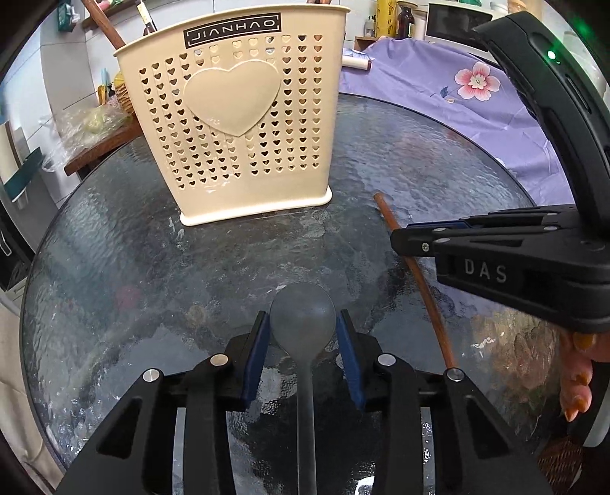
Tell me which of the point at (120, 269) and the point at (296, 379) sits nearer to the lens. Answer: point at (296, 379)
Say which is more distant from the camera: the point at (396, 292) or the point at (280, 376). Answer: point at (396, 292)
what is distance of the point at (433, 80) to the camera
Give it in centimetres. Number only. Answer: 54.1
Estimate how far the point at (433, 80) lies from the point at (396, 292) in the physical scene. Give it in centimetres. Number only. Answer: 83.9
